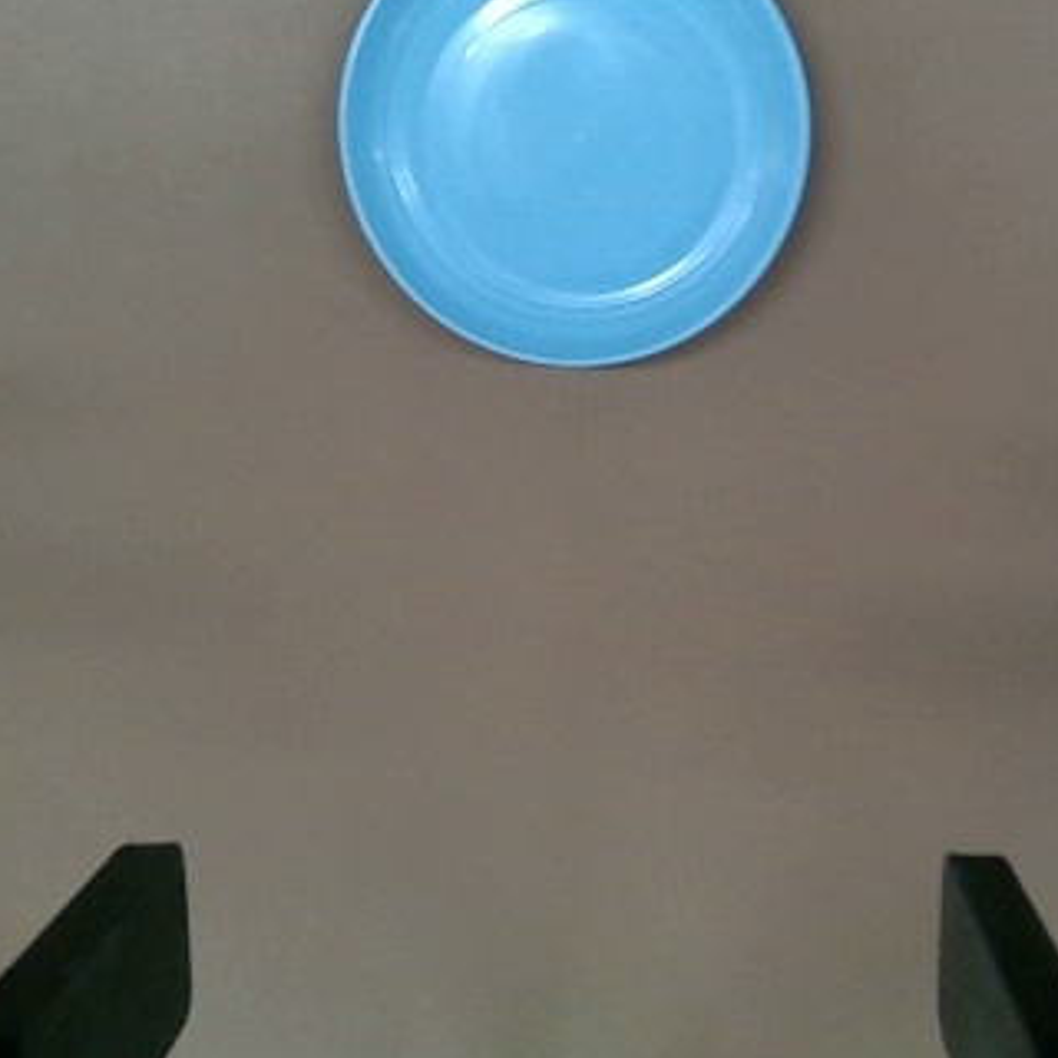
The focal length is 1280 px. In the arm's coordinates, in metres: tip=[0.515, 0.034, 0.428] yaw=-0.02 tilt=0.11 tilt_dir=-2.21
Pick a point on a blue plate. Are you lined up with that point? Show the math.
Blue plate: pixel (573, 77)
Spot straight below the gripper: (688, 349)
Gap right in the image: about -0.048 m
Gap up in the image: about 0.119 m
Image right, in the arm's axes = (cos(yaw), sin(yaw)) = (cos(-0.02), sin(-0.02)) = (1.000, -0.020)
Image up, in the arm's axes = (-sin(yaw), cos(yaw)) = (0.020, 1.000)
Move = gap right * image right + gap up * image up = -0.048 * (1.000, -0.020) + 0.119 * (0.020, 1.000) = (-0.046, 0.120) m
Goal = tip + move = (0.515, 0.034) + (-0.046, 0.120) = (0.469, 0.154) m
Distance to move = sqrt((-0.046)^2 + 0.120^2) = 0.129 m
Lined up (within 0.02 m)? 0.129 >= 0.02, so no
